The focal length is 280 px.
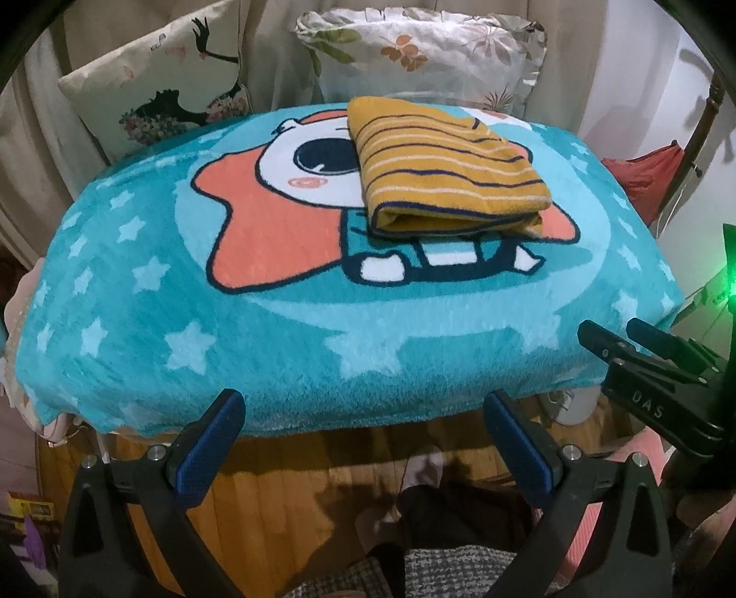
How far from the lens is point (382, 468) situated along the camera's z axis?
2.657 ft

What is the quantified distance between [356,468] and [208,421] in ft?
2.868

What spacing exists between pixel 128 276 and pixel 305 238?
228 mm

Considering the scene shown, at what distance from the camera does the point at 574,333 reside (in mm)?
224

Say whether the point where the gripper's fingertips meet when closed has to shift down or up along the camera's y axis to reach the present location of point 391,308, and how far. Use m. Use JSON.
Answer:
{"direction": "up", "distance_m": 0.034}

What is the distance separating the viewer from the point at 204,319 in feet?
0.740

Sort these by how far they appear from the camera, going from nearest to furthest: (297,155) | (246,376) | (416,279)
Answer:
(246,376)
(416,279)
(297,155)

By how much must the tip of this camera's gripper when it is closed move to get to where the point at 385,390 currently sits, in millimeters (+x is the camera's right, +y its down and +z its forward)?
(18, 30, 82)

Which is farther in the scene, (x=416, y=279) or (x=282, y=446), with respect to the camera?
(x=282, y=446)

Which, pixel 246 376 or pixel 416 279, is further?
pixel 416 279

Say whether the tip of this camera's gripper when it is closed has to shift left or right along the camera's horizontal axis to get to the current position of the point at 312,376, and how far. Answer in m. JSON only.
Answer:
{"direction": "left", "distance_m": 0.038}

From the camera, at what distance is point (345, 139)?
0.361m

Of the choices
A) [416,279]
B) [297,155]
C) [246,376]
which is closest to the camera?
[246,376]

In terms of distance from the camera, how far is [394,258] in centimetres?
25.7

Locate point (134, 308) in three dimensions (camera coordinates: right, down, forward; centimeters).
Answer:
(-24.7, 0.1, 23.2)

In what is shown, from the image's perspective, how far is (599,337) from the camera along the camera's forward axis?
13.6 centimetres

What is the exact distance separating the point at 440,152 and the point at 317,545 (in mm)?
1047

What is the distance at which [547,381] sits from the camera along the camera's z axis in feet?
0.831

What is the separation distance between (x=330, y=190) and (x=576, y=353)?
32.3 centimetres

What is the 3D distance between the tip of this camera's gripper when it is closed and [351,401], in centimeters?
9.4

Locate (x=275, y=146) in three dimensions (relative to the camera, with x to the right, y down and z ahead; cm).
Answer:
(-13.0, -24.1, 35.7)

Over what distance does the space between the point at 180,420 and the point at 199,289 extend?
13.2cm

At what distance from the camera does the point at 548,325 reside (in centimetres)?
22.6

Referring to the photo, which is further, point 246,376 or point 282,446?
point 282,446

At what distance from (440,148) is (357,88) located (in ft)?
1.039

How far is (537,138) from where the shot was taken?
1.333 ft

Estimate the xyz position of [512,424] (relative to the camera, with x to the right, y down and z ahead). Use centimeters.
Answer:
(5.1, 4.0, 8.1)
